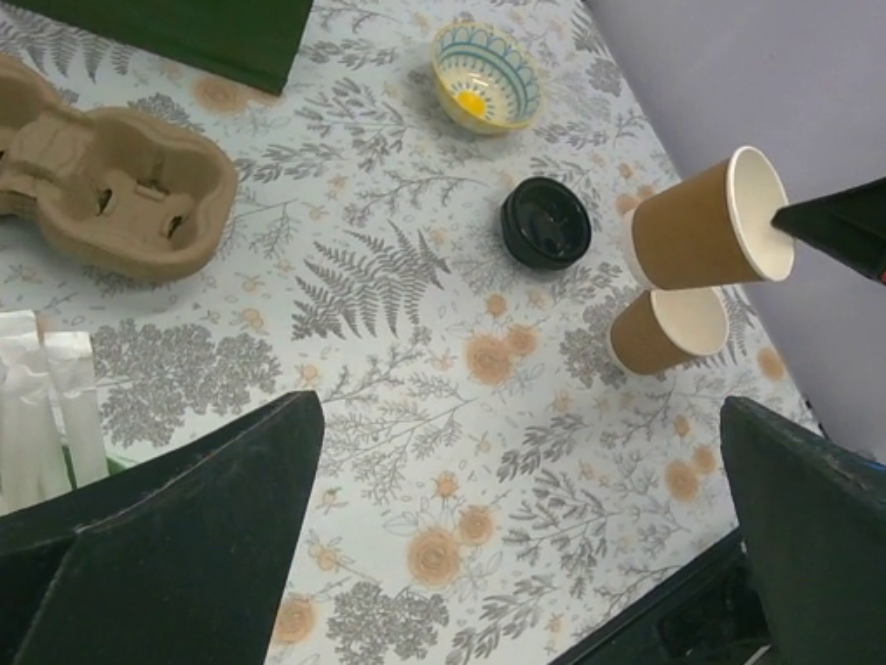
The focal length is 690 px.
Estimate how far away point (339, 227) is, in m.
0.571
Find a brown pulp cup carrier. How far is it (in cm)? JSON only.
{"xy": [126, 191], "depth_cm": 46.8}
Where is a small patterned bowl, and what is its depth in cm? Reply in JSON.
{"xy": [487, 77], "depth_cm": 70.7}
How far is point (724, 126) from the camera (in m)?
0.829
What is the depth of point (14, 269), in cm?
43.8
